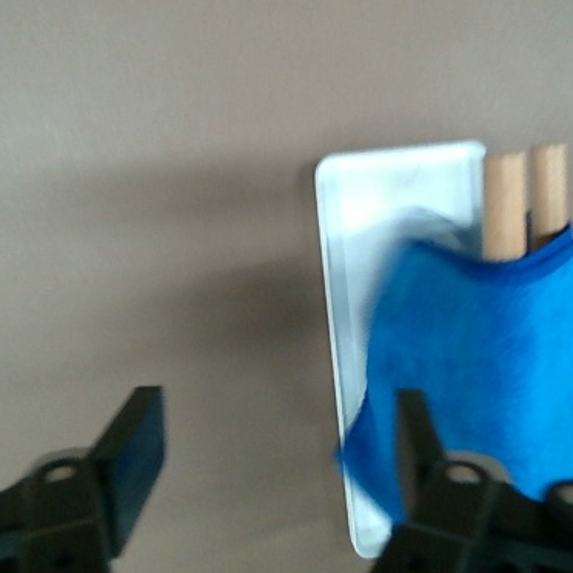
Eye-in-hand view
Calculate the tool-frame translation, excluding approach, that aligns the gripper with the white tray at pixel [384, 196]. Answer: Shift 2.0 in right and 2.2 in up.
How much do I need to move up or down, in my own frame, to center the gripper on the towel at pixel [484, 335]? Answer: Nudge it 0.4 in up.
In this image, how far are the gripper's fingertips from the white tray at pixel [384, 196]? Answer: The gap is 8.0 in.
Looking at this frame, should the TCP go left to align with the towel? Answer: No
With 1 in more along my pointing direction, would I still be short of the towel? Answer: Yes
